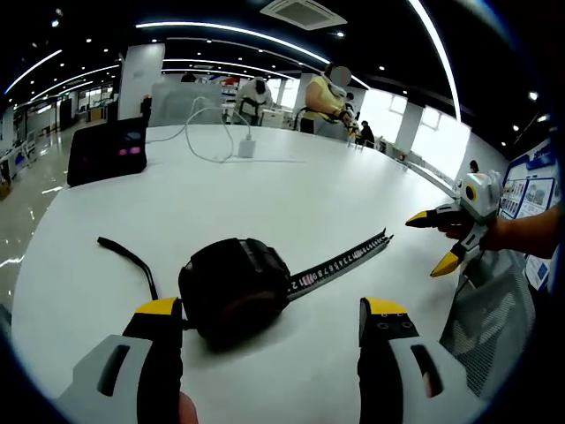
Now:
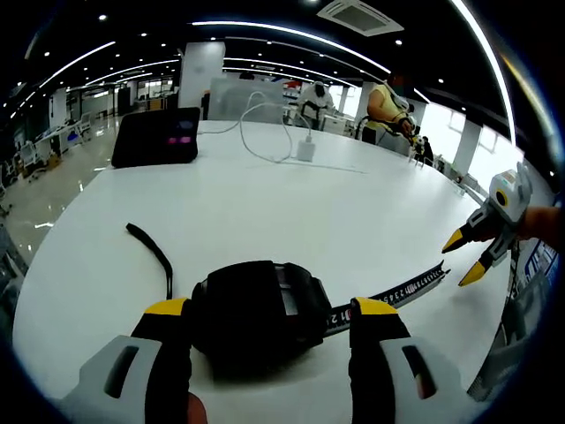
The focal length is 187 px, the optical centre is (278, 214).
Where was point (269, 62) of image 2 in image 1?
[208, 60]
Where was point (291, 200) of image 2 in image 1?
[239, 194]
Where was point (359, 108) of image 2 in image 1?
[297, 99]
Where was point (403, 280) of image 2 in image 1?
[350, 247]
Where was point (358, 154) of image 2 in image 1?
[298, 145]
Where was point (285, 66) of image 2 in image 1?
[223, 64]
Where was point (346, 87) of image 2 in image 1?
[284, 79]
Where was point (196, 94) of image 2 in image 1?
[136, 99]
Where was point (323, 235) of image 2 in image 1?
[272, 221]
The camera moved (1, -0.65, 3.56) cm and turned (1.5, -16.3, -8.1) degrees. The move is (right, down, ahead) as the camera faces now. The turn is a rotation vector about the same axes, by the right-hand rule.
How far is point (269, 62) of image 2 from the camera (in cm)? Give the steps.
Match in image 1: (208, 60)
Lens distortion: too large to triangulate
Estimated depth ~ 478.2 cm
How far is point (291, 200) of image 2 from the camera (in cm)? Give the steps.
Match in image 1: (239, 194)
Lens distortion: small
Without the rotation = (239, 194) rotated by (-1.5, 16.3, 8.1) degrees = (295, 198)
Disparity in x = 295 - 291 = 4 px, too small to triangulate
Estimated depth ~ 32.8 cm
